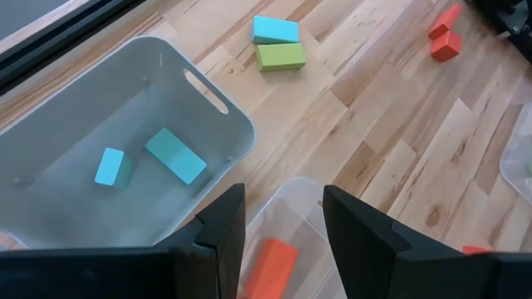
The block at (167, 148) appears at a camera distance of 28.0 centimetres.
From the end effector fingertips to the cyan cube at (115, 169) it is 17.8 centimetres.
To bring the tool in line with the block at (167, 148), nudge it left.
